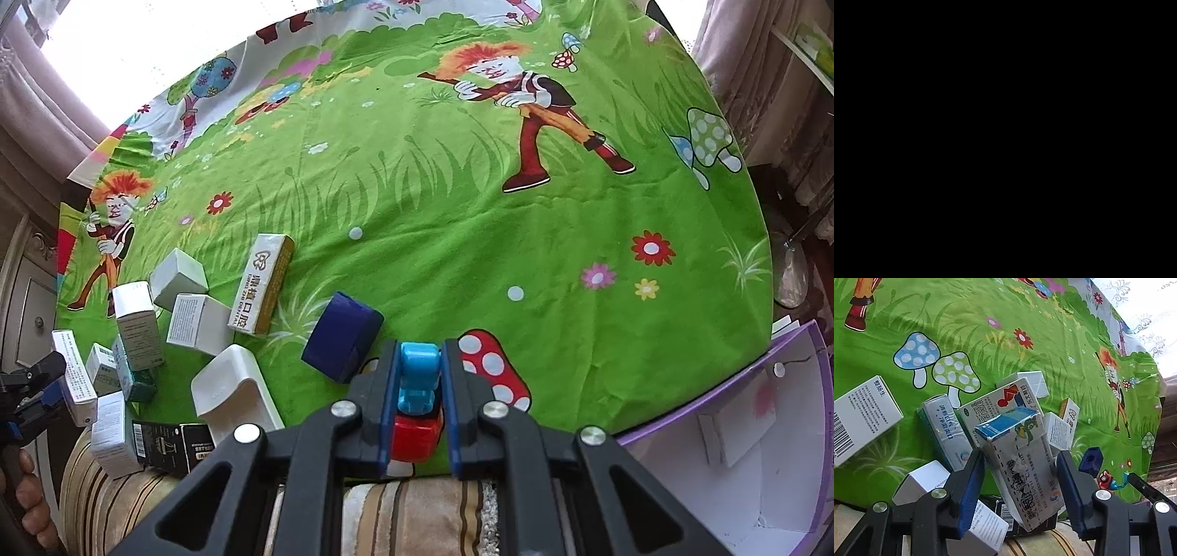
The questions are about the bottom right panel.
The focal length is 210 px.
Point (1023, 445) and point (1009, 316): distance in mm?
264 millimetres
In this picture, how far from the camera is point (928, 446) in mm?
185 millimetres
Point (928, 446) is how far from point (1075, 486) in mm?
145 millimetres
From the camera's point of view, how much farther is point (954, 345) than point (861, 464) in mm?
84 millimetres
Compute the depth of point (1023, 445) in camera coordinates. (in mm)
102 millimetres
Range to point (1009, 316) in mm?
300 millimetres
